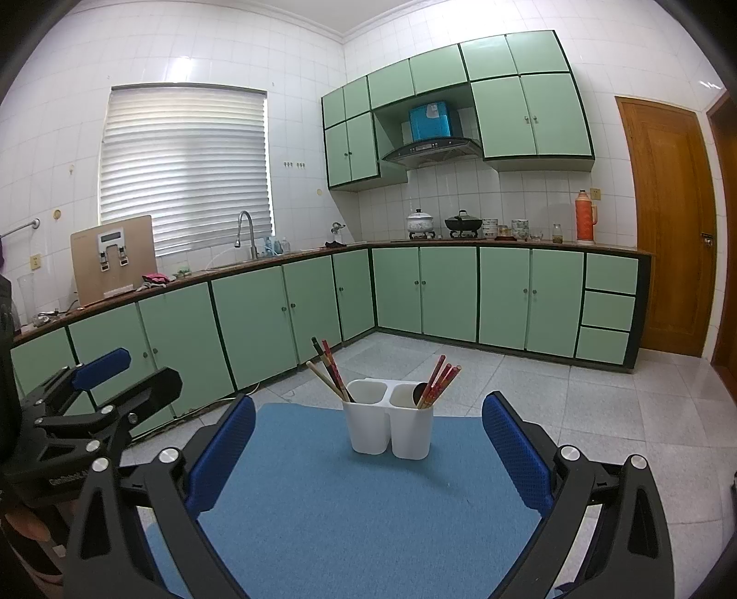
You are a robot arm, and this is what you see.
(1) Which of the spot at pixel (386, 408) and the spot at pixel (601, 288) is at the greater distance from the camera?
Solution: The spot at pixel (601, 288).
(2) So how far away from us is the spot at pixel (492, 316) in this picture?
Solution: 1.81 m.
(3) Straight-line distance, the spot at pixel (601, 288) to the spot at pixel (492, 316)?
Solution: 0.79 m.
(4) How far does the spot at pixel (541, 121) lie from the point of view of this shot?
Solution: 1.24 m.
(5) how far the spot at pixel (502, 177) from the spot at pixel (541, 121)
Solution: 0.70 m.
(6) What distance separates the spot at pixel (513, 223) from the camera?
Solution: 1.62 m.
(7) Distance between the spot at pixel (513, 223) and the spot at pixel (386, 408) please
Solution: 1.69 m.
